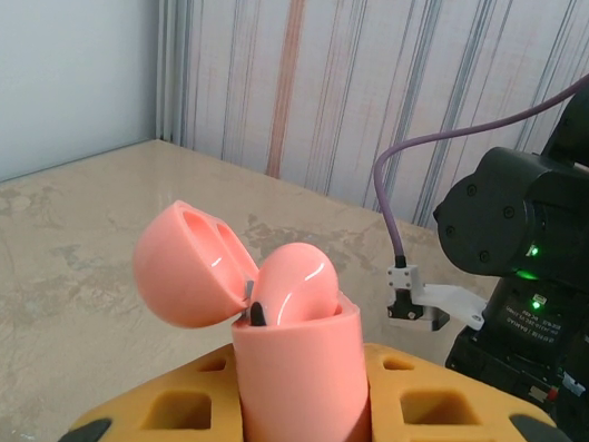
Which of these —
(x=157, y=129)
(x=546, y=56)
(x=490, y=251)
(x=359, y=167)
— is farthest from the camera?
(x=157, y=129)

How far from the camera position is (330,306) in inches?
2.88

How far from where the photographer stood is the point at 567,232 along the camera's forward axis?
9.27 inches

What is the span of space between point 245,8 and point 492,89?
448mm

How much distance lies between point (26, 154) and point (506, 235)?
761 mm

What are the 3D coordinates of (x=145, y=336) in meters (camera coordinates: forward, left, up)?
(0.401, 0.136, -0.106)

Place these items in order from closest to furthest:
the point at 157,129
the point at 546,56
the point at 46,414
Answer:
1. the point at 46,414
2. the point at 546,56
3. the point at 157,129

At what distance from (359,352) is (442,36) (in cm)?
69.3

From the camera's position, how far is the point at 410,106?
27.84 inches

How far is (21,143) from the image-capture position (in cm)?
71.0

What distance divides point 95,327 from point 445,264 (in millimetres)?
444

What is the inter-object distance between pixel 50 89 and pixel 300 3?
44.5 cm

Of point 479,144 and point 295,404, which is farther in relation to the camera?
point 479,144

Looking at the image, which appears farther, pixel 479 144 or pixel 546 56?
pixel 479 144

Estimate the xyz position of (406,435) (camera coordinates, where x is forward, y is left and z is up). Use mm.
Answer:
(62, -16, -31)

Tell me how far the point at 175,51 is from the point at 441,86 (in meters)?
0.519

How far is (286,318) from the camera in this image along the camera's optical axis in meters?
0.068

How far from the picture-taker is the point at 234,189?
713mm

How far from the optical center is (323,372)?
6.3cm

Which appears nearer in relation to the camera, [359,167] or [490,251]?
[490,251]

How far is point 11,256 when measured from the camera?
474 millimetres

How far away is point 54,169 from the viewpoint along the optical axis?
2.222ft

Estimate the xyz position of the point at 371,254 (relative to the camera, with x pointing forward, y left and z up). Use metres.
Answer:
(0.597, -0.106, -0.046)
